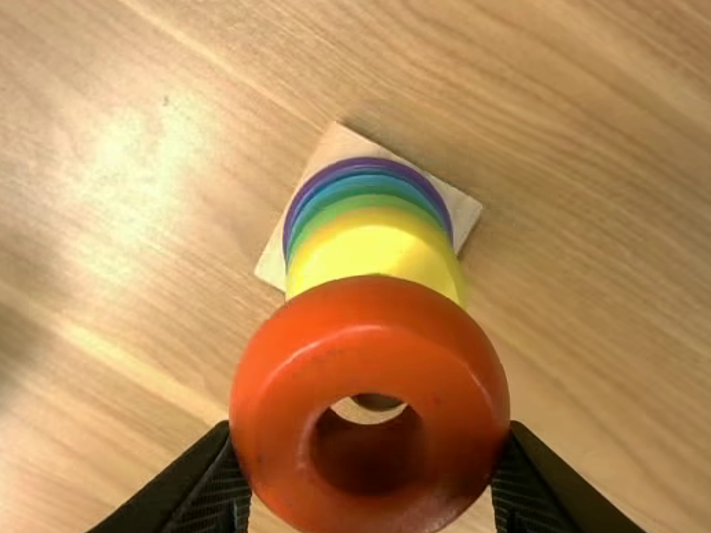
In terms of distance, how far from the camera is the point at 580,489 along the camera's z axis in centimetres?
6.6

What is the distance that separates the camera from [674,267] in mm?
279

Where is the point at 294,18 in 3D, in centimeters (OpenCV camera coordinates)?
(-2.9, -12.0, 25.5)

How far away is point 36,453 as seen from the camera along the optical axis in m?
0.306

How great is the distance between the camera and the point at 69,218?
0.277 metres

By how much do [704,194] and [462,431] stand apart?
257 mm

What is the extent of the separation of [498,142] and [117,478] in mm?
280

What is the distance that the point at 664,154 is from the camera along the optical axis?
10.48 inches

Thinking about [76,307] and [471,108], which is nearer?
[471,108]

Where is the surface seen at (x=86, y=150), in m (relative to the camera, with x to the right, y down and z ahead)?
(-0.135, -0.058, 0.270)

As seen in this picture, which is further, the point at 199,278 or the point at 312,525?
the point at 199,278

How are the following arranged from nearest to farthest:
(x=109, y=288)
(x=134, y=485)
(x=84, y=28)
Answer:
(x=84, y=28) → (x=109, y=288) → (x=134, y=485)

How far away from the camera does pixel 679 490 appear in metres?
0.308

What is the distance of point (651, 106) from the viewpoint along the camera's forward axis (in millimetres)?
261

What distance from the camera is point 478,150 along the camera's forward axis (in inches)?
10.52

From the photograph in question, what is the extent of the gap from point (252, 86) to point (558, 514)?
0.243m

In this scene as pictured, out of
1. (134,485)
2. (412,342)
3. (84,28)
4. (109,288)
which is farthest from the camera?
(134,485)

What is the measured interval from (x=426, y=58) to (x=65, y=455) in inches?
11.49

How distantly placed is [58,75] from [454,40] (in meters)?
0.194

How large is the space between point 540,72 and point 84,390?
29.3 centimetres

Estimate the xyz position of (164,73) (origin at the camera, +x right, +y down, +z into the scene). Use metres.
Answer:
(-0.093, -0.095, 0.261)

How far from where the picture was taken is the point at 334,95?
26.3 cm

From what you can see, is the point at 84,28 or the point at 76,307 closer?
the point at 84,28
